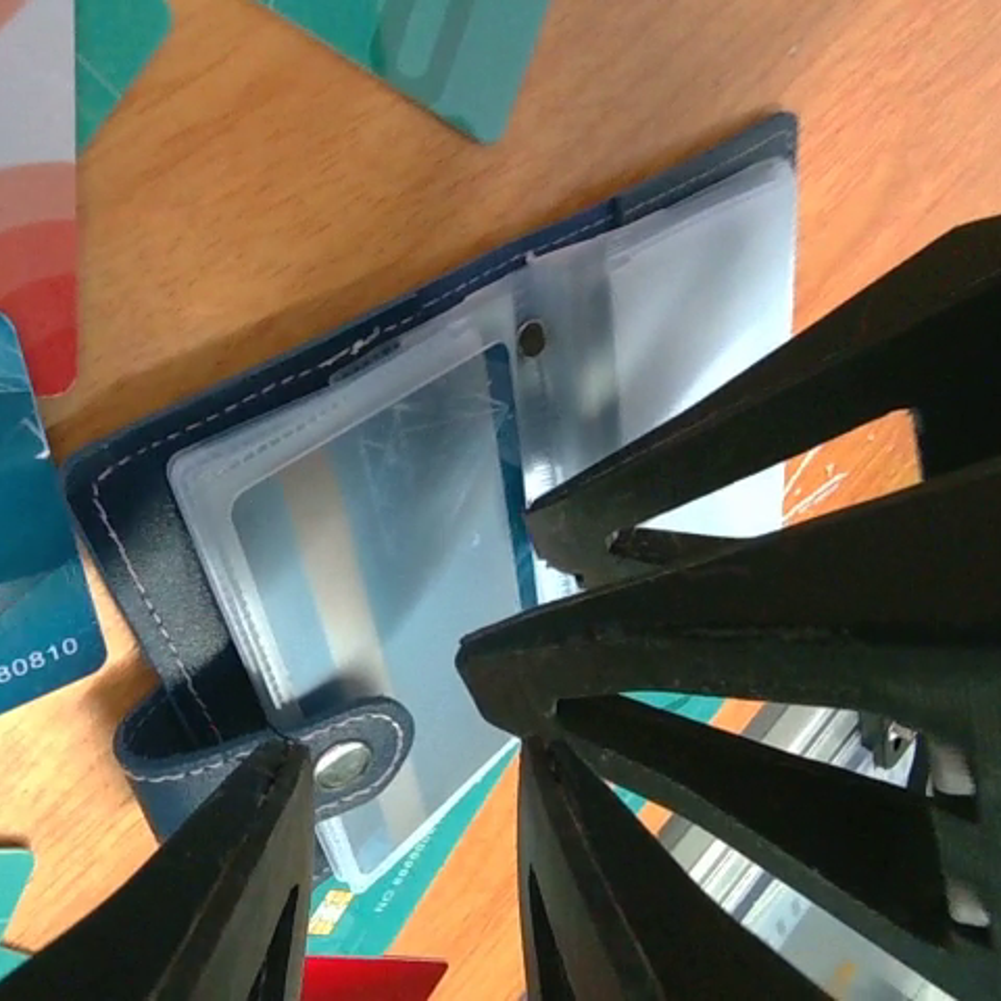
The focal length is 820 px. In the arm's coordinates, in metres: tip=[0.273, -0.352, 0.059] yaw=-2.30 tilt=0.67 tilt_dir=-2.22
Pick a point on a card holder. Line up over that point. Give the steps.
Card holder: pixel (192, 501)
Spot straight below the gripper: (283, 658)
Offset right in the picture ≈ -0.010 m
Offset up in the picture ≈ 0.026 m
Picture right, in the arm's axes = (cos(yaw), sin(yaw)) = (cos(-2.30), sin(-2.30)) = (-0.666, -0.746)
Picture up, in the arm's axes = (-sin(yaw), cos(yaw)) = (0.746, -0.666)
Move = offset right × picture right + offset up × picture up = -0.010 × (-0.666, -0.746) + 0.026 × (0.746, -0.666) = (0.026, -0.010) m
Goal = tip + move = (0.273, -0.352) + (0.026, -0.010) = (0.299, -0.362) m
Length of the move = √(0.026² + (-0.010)²) = 0.028 m
Lined up to begin with (within 0.02 m)? 0.028 ≥ 0.02, so no
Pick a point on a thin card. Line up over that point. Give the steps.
Thin card: pixel (451, 53)
Spot straight below the gripper: (283, 658)
Offset right in the picture ≈ 0.039 m
Offset up in the picture ≈ 0.081 m
Picture right, in the arm's axes = (cos(yaw), sin(yaw)) = (cos(-2.30), sin(-2.30)) = (-0.666, -0.746)
Picture up, in the arm's axes = (-sin(yaw), cos(yaw)) = (0.746, -0.666)
Move = offset right × picture right + offset up × picture up = 0.039 × (-0.666, -0.746) + 0.081 × (0.746, -0.666) = (0.034, -0.083) m
Goal = tip + move = (0.273, -0.352) + (0.034, -0.083) = (0.307, -0.435) m
Length of the move = √(0.034² + (-0.083)²) = 0.090 m
Lined up to begin with (within 0.02 m)? 0.090 ≥ 0.02, so no
